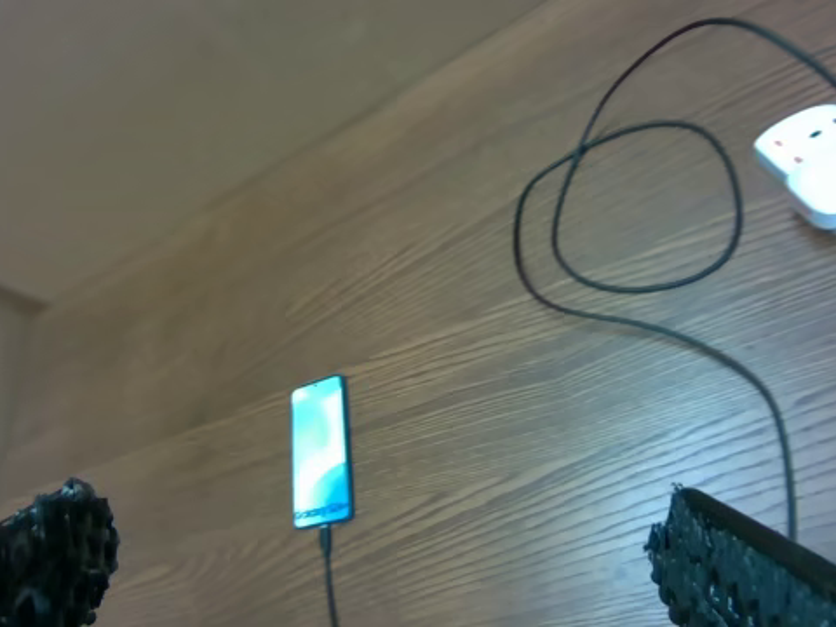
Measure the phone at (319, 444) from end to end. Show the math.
Real span ≈ 15.7 cm
Edges: (316, 381), (324, 524)
Apparent span = √((324 − 316)² + (524 − 381)²) = 143 px
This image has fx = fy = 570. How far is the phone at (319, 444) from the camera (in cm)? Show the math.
Depth = focal length × real span ÷ apparent span = 570 × 15.7 ÷ 143 = 62.6 cm
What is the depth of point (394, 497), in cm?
55.9
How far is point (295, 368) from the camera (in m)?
0.694
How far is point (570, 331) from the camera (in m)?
0.525
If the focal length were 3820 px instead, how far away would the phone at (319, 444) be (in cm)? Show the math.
Depth = focal length × real span ÷ apparent span = 3820 × 15.7 ÷ 143 = 419.4 cm
